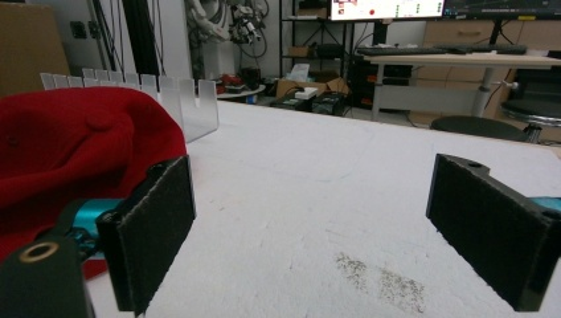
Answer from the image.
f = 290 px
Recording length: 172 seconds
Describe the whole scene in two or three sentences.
Two black gripper fingers reach over a white surface with some dark scuff marks, and a red fabric item sits at the left in front of a clear slotted rack. Behind it is a cluttered workspace with a robot arm, shelving, boxes, and a desk with lit screens.

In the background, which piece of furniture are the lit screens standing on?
Desk

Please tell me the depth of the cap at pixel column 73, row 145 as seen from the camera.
Approx. 0.18 m.

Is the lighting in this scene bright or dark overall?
Bright indoor lighting

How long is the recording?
The recording is 172 seconds long.

